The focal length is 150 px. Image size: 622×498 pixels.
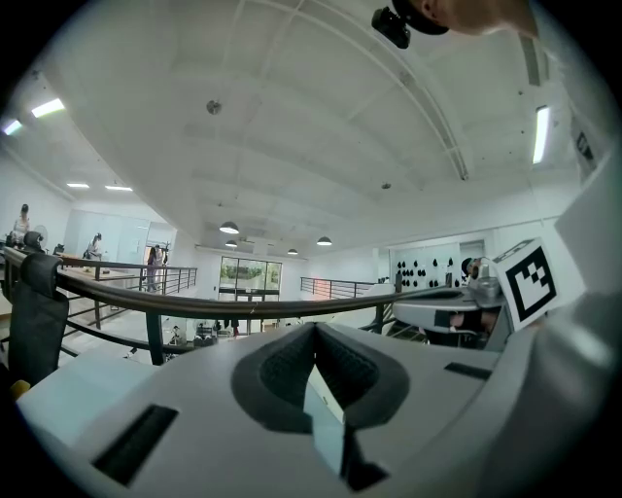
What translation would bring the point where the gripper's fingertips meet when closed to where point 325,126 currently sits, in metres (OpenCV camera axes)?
(0.270, -2.236, 2.034)

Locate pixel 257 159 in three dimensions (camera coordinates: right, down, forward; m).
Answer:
(-1.219, -2.116, 2.989)

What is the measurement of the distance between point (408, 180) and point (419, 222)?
3.722 feet

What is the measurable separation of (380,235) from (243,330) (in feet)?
24.363

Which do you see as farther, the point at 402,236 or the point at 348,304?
the point at 402,236

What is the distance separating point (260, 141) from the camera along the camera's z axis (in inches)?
99.09

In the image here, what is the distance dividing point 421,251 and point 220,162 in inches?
275.45

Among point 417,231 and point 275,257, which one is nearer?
point 417,231

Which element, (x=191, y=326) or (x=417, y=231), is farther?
(x=191, y=326)

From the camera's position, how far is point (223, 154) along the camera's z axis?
273.8 cm

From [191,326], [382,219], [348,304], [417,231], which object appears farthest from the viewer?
[191,326]

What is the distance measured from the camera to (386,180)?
3.346 m

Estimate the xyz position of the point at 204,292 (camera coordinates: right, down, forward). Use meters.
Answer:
(-4.997, 2.034, 5.977)

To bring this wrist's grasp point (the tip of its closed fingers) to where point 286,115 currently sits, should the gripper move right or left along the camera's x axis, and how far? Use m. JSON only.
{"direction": "left", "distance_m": 0.400}

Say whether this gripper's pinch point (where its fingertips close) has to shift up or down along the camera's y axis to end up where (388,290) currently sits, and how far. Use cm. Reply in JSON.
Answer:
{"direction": "down", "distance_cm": 102.3}

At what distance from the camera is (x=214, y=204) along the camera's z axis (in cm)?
464.6

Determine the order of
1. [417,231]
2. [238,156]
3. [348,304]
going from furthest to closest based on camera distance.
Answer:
[417,231] → [238,156] → [348,304]

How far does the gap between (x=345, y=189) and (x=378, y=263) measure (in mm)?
2656

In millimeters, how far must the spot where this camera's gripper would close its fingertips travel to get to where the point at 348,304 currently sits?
846

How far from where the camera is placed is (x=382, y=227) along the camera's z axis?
4.327 m

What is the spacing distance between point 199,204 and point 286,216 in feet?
10.980

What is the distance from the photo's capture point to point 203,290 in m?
5.965

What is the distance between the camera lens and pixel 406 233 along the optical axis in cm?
363.4

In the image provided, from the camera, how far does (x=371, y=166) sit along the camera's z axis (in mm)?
2994

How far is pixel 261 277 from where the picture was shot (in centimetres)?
737.4

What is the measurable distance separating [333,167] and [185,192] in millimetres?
4203

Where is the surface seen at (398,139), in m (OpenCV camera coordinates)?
(1.677, -2.068, 2.108)
